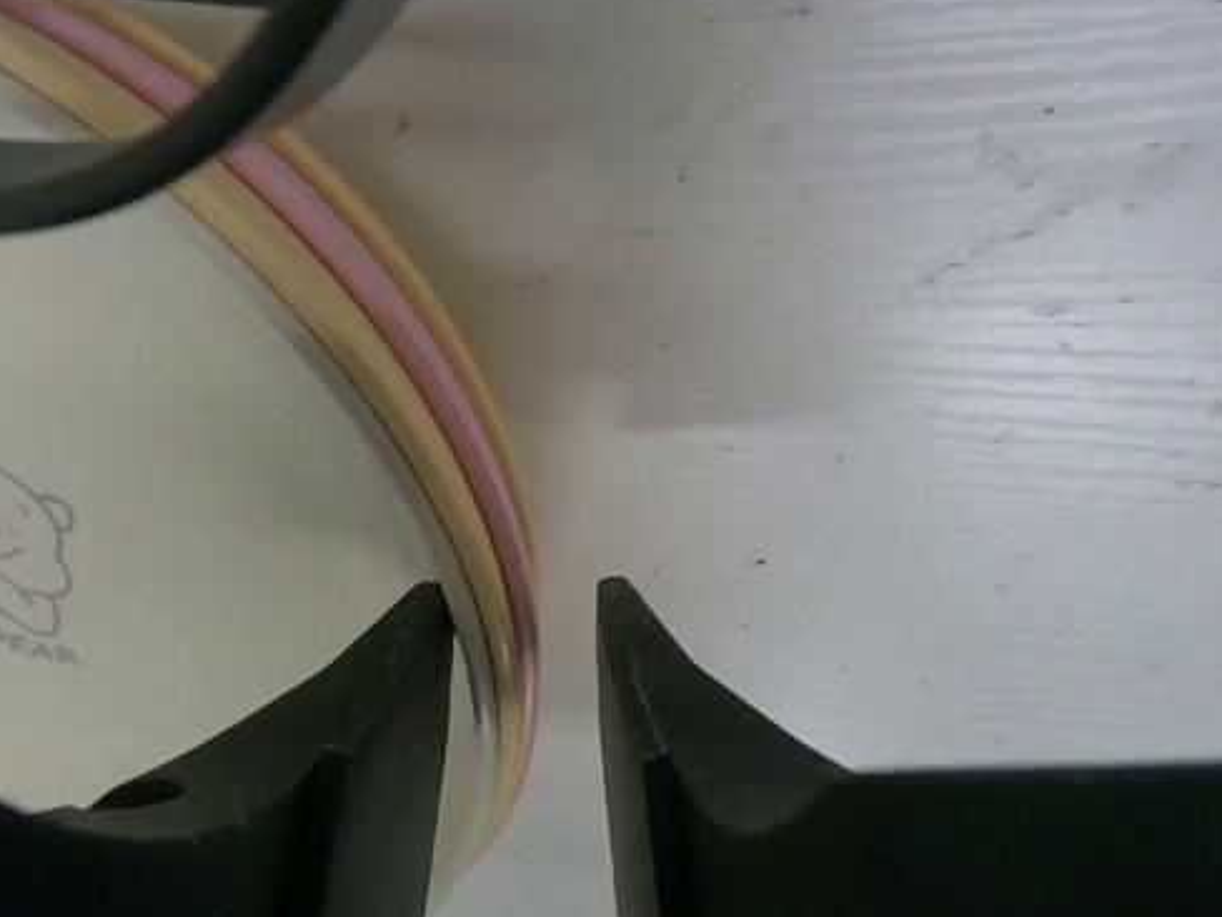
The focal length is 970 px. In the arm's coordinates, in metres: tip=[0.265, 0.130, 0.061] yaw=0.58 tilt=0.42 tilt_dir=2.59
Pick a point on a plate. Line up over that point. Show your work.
Plate: pixel (98, 412)
Where the gripper would land: (531, 565)
Error right in the picture: about -0.074 m
Error up in the picture: about 0.021 m
Picture right, in the arm's axes = (cos(yaw), sin(yaw)) = (cos(0.58), sin(0.58)) = (0.836, 0.548)
Picture up, in the arm's axes = (-sin(yaw), cos(yaw)) = (-0.548, 0.836)
Move = error right * picture right + error up * picture up = -0.074 * (0.836, 0.548) + 0.021 * (-0.548, 0.836) = (-0.073, -0.023) m
New position = tip + move = (0.265, 0.130) + (-0.073, -0.023) = (0.192, 0.107) m
Distance to move = sqrt((-0.073)^2 + (-0.023)^2) = 0.077 m
Already lined up (within 0.02 m)? 0.077 >= 0.02, so no
